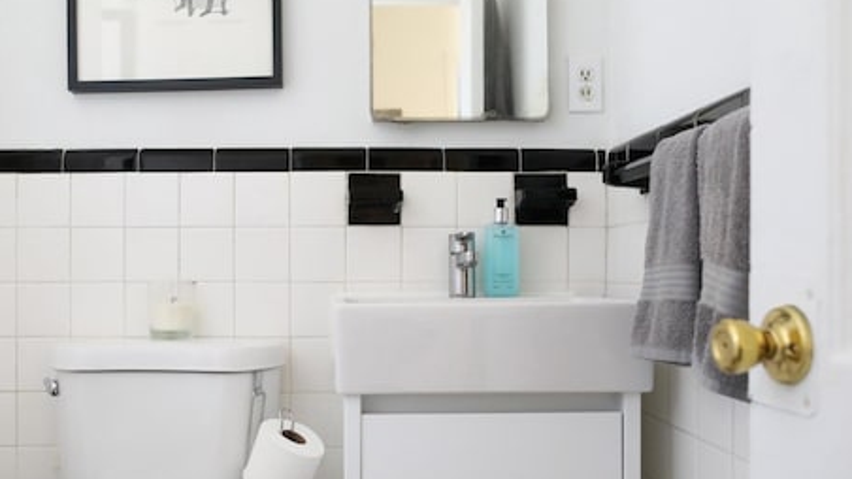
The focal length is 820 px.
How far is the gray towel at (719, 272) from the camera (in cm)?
92.8
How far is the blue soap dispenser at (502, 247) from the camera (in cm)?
170.2
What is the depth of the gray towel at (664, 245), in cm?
113.1
